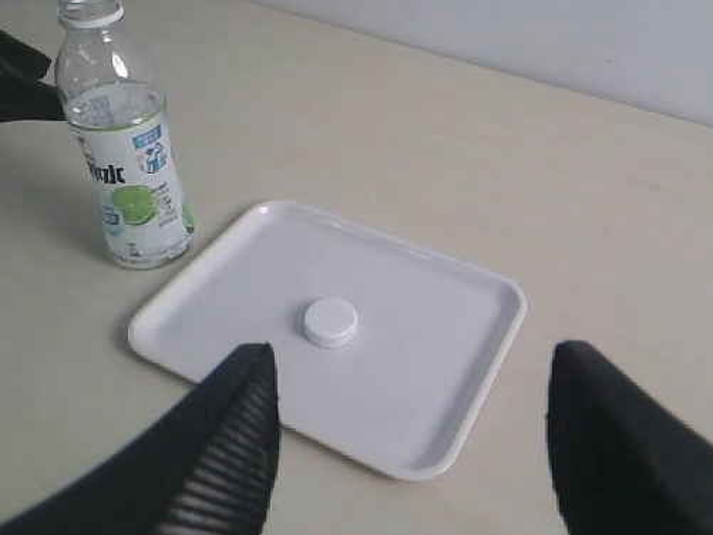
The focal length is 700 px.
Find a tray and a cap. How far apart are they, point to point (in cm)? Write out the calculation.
Tray: pixel (439, 383), depth ≈ 50.7 cm
Cap: pixel (332, 322), depth ≈ 52.7 cm
Offset in the image plane ≈ 8.9 cm
Depth offset = 52.7 − 50.7 = 2.0 cm
Total distance = √(offset in the image plane² + depth offset²) = √(8.9² + 2.0²) = 9.1 cm
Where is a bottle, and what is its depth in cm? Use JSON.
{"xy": [123, 141], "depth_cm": 48.8}
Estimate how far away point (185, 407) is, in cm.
9.3
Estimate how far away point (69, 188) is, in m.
0.658
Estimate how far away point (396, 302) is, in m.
0.567
